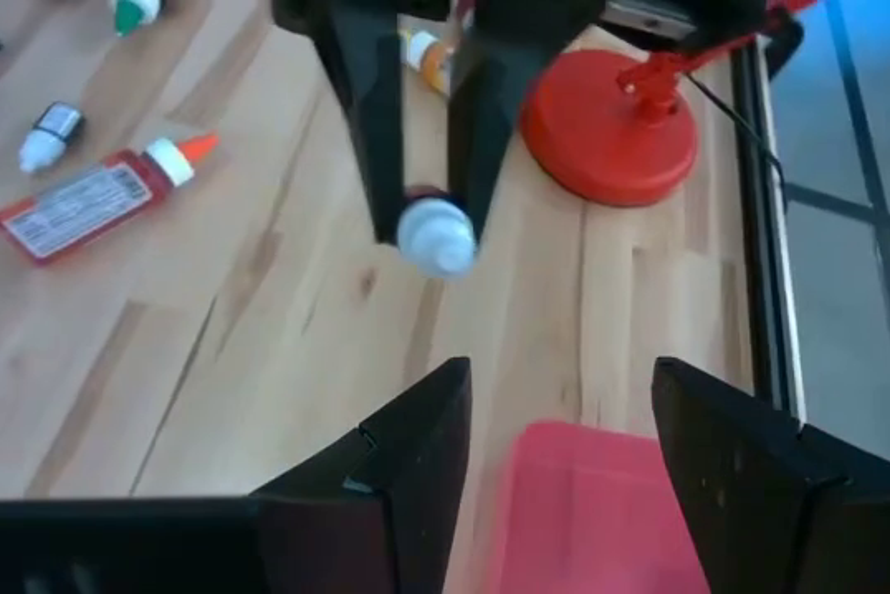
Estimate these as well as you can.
Prompt: The white cap near <435, 232> vs. the pink tray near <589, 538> — which is nearer the gripper?
A) the white cap
B) the pink tray
Response: A

Prompt: Fingertips to the bottle near <57, 220>, what's the distance?
A) 0.320 meters
B) 0.121 meters
C) 0.196 meters
D) 0.074 meters
Response: A

